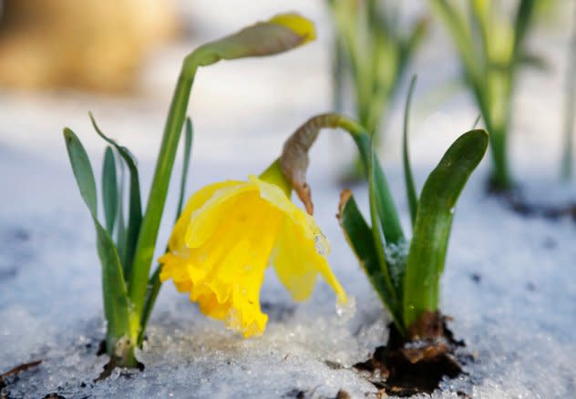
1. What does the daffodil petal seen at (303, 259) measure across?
20mm
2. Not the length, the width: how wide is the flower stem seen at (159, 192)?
6mm
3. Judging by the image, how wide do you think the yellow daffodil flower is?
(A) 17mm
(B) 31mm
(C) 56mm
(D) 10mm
(C)
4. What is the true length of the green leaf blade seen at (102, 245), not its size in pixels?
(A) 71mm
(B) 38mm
(A)
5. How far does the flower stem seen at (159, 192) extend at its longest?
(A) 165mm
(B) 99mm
(B)
